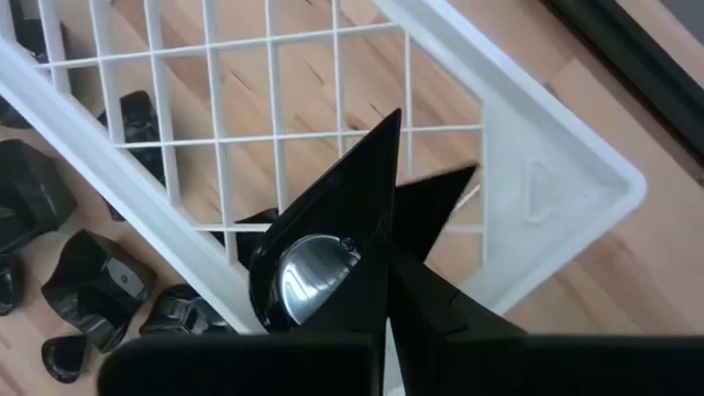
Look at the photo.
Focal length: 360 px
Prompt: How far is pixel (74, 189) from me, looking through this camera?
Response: 33.9 cm.

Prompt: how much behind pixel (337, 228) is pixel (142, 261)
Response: 22.6 cm.

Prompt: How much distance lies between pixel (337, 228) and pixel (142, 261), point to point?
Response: 30.1 cm.

